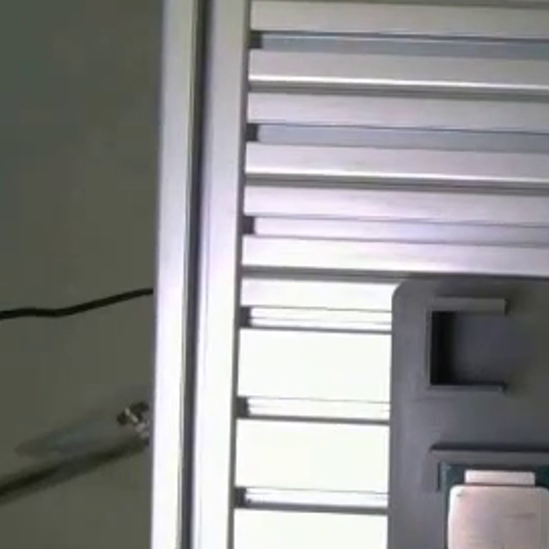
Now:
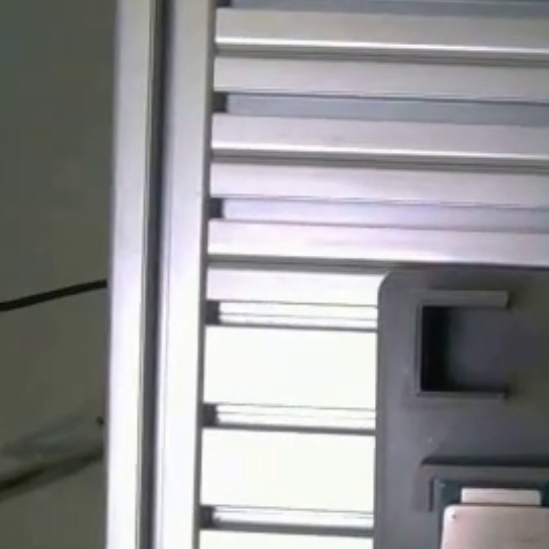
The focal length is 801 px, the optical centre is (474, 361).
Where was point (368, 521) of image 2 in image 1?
[383, 501]
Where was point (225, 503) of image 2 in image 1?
[256, 485]
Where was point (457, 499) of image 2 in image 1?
[461, 480]
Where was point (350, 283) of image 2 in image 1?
[369, 291]
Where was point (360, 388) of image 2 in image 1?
[377, 383]
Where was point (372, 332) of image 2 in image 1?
[387, 333]
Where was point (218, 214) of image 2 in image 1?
[251, 231]
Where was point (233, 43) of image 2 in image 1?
[264, 80]
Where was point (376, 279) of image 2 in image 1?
[391, 287]
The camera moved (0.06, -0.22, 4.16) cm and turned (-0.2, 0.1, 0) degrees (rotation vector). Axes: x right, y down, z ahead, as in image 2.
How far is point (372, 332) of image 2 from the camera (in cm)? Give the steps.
Match in image 1: (387, 333)
Lens distortion: small
Corrected for the turn = (387, 333) rotated by (0.2, -0.1, 0) degrees = (386, 330)
Shift in x = 386 - 372 = 14 px
Pixels from centre = 386 - 474 = -88 px
Depth = (focal length * move right - pixels from centre * move ahead) / shift = (801 * 0.06 - (-88) * 4.16) / 14 = (48.06 - (-366.08)) / 14 = 414.14 / 14 = 29.6 cm
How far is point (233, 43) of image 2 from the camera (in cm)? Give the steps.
Match in image 1: (264, 80)
Lens distortion: small
Corrected for the turn = (264, 80) rotated by (0.2, -0.1, 0) degrees = (262, 77)
Shift in y = 77 - 43 = 34 px
Pixels from centre = 77 - 361 = -284 px
Depth = (focal length * move down - pixels from centre * move ahead) / shift = (801 * (-0.22) - (-284) * 4.16) / 34 = (-176.22 - (-1181.44)) / 34 = 1005.22 / 34 = 29.6 cm
